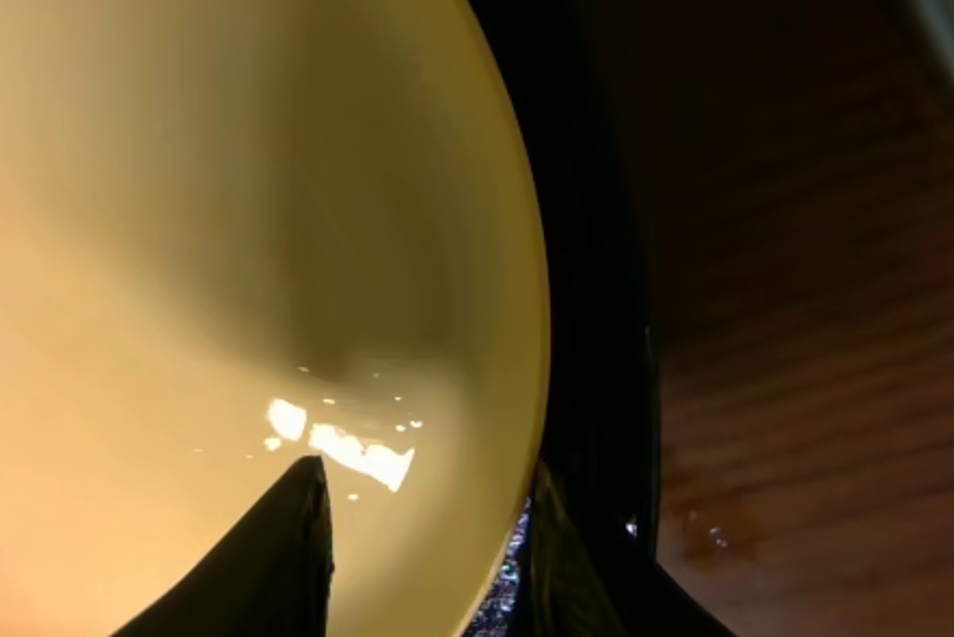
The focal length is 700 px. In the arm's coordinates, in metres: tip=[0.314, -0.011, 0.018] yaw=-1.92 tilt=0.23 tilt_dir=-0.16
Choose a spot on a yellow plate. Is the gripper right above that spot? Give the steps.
Yellow plate: pixel (63, 199)
Where the gripper would land: (428, 451)
Offset right in the picture ≈ -0.060 m
Offset up in the picture ≈ 0.040 m
Picture right, in the arm's axes = (cos(yaw), sin(yaw)) = (cos(-1.92), sin(-1.92)) = (-0.342, -0.940)
Picture up, in the arm's axes = (-sin(yaw), cos(yaw)) = (0.940, -0.342)
Move = offset right · picture right + offset up · picture up = -0.060 · (-0.342, -0.940) + 0.040 · (0.940, -0.342) = (0.058, 0.043) m
Target = tip + move = (0.314, -0.011) + (0.058, 0.043) = (0.372, 0.032) m
Distance to move = √(0.058² + 0.043²) = 0.072 m
Lined up (within 0.02 m)? 0.072 ≥ 0.02, so no
